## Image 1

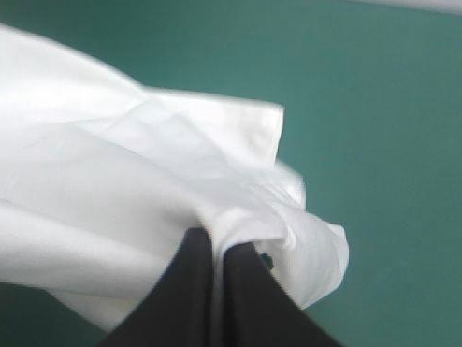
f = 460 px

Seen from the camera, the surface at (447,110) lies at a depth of thirty-seven centimetres.
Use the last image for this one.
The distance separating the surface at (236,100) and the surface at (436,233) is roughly seventeen centimetres.
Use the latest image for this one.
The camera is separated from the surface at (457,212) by thirty-five centimetres.
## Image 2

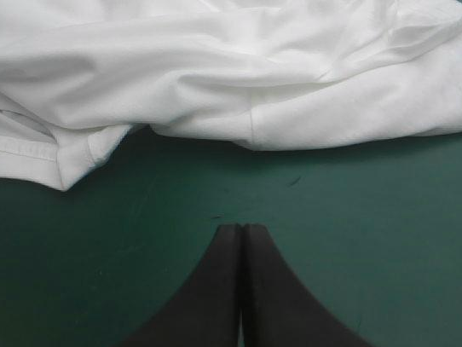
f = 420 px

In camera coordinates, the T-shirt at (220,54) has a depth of twenty-two centimetres.
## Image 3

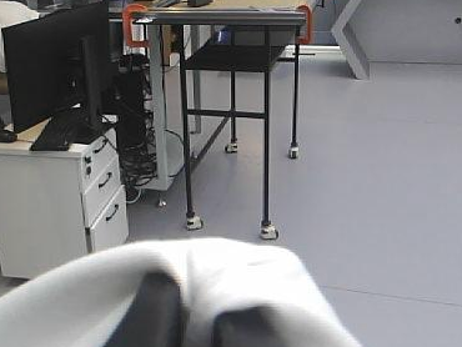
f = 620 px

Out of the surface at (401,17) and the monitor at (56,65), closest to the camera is the monitor at (56,65).
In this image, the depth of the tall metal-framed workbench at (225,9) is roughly two hundred thirty-five centimetres.
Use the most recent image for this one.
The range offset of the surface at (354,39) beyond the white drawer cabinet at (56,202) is two hundred eighty-two centimetres.
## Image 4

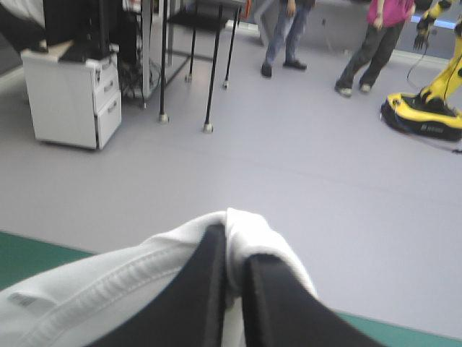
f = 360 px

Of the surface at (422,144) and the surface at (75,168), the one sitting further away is the surface at (422,144).
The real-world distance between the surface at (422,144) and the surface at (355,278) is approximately one hundred seventy-six centimetres.
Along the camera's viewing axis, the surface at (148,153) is two hundred twenty-six centimetres out.
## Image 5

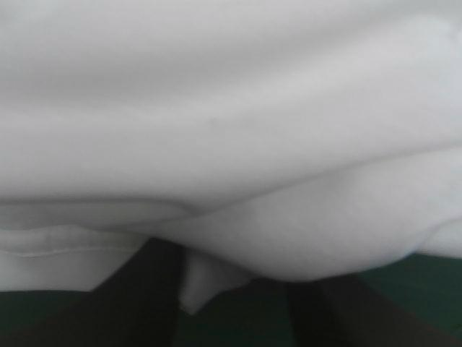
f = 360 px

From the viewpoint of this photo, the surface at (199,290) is twelve centimetres away.
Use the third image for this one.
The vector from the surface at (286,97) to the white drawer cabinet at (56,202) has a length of two hundred twenty-five centimetres.
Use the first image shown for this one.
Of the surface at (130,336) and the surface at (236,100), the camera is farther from the surface at (236,100).
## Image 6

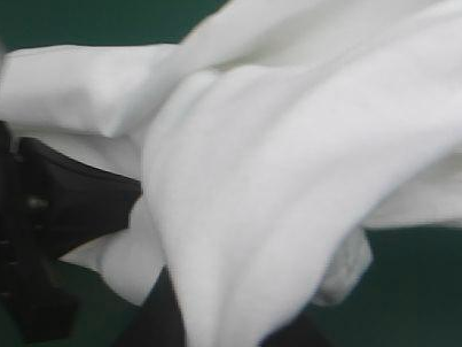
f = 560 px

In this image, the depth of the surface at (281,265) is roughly ten centimetres.
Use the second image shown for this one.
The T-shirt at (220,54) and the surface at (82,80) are seven centimetres apart.
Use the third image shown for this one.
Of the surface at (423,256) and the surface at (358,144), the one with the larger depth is the surface at (358,144).
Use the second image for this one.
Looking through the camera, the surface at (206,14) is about twenty-four centimetres away.
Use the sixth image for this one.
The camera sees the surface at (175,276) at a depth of ten centimetres.
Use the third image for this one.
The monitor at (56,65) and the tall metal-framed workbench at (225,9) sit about sixty-eight centimetres from each other.
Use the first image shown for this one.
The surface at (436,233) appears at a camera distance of thirty-four centimetres.
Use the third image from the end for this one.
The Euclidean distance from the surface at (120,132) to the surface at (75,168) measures forty-seven centimetres.
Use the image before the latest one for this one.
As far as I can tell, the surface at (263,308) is thirteen centimetres from the camera.
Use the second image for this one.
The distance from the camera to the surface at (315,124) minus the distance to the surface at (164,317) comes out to fourteen centimetres.
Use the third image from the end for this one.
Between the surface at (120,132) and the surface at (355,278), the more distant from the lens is the surface at (120,132).
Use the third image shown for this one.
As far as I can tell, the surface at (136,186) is two hundred ninety-six centimetres from the camera.
